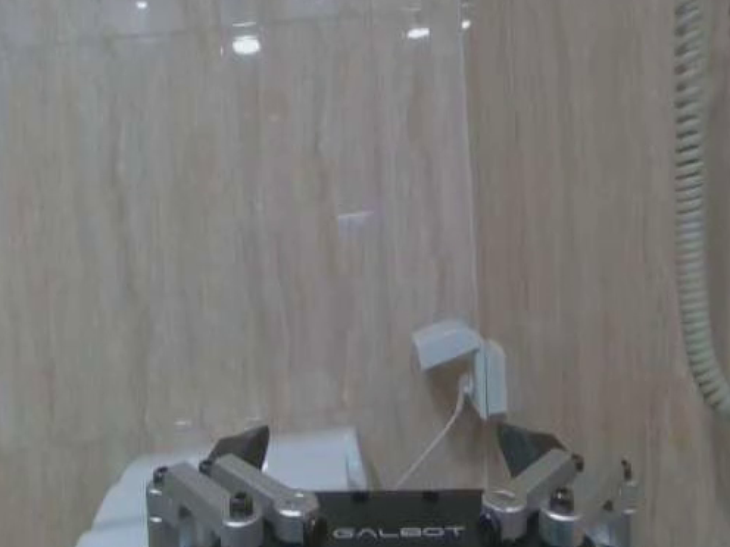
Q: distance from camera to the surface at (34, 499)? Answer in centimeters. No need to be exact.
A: The surface at (34, 499) has a depth from the camera of 94 centimeters.
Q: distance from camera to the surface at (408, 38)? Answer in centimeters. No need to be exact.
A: The surface at (408, 38) has a depth from the camera of 97 centimeters.
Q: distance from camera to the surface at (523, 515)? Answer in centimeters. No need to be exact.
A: The surface at (523, 515) has a depth from the camera of 14 centimeters.
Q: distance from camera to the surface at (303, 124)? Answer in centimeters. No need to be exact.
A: The surface at (303, 124) has a depth from the camera of 96 centimeters.
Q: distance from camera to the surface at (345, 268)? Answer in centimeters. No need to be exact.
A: The surface at (345, 268) has a depth from the camera of 97 centimeters.
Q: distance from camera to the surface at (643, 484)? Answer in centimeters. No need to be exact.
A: The surface at (643, 484) has a depth from the camera of 47 centimeters.
